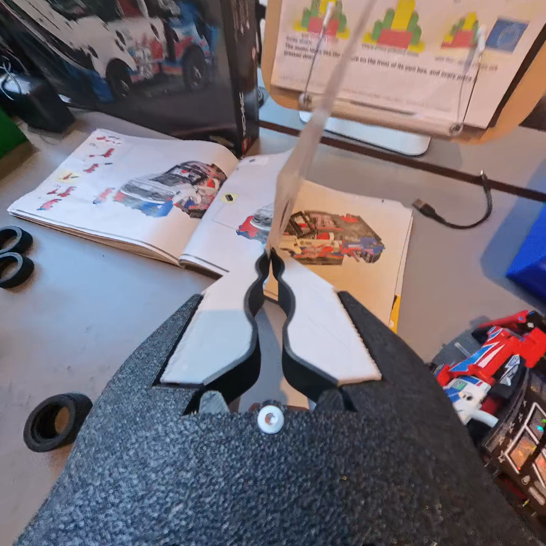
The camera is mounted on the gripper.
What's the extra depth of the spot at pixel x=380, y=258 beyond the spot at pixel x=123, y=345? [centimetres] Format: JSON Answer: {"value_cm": 4.4}
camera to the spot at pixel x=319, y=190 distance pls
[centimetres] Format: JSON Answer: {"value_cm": 33.5}
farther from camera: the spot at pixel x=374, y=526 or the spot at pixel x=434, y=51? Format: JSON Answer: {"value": "spot at pixel x=434, y=51"}
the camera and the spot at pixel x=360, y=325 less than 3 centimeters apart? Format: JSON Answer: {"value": false}
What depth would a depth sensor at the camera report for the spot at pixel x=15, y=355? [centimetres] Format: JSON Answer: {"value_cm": 24.3}
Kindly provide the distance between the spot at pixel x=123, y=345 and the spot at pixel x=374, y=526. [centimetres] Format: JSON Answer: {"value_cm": 27.8}
